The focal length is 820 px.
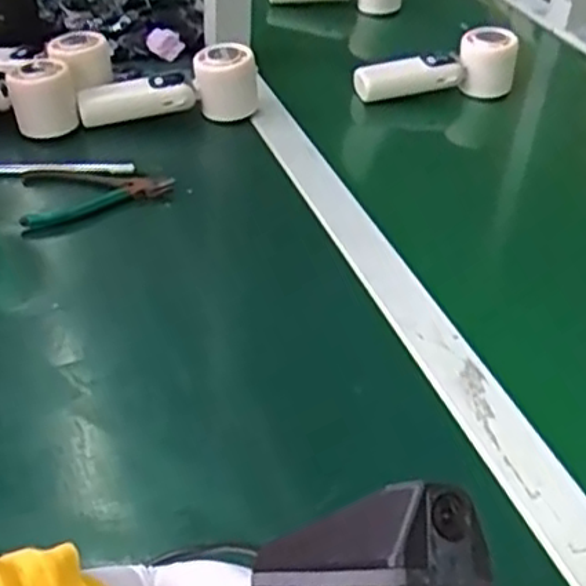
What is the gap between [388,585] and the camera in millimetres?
192

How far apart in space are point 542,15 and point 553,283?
354 mm

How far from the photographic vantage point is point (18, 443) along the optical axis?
46.2 cm

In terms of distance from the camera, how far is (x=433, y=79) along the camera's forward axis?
2.750ft

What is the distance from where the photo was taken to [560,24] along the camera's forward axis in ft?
3.336

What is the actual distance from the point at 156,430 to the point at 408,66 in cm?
50.1

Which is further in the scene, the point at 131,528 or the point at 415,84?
the point at 415,84

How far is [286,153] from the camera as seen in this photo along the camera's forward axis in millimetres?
750

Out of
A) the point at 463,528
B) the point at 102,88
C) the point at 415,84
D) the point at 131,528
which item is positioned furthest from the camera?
the point at 415,84

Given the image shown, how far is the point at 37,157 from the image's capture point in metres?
0.695

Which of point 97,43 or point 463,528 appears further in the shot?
point 97,43

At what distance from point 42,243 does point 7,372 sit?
0.142m

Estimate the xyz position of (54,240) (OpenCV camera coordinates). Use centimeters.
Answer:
(-18.1, -4.0, 61.7)

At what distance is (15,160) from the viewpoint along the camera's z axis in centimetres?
68.0

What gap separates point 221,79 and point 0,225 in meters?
0.255

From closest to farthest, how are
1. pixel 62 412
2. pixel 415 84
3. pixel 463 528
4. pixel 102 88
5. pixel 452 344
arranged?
pixel 463 528 < pixel 62 412 < pixel 452 344 < pixel 102 88 < pixel 415 84

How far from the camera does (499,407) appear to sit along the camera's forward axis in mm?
502

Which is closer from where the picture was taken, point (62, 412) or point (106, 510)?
point (106, 510)

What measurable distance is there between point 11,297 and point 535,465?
1.175 ft

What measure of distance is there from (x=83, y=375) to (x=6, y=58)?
0.429 metres

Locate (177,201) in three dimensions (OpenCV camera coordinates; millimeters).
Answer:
(-95, -74, 670)

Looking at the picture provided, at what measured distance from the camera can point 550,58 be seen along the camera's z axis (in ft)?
3.440

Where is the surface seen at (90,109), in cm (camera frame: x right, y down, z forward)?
(-18.3, -16.5, 73.8)
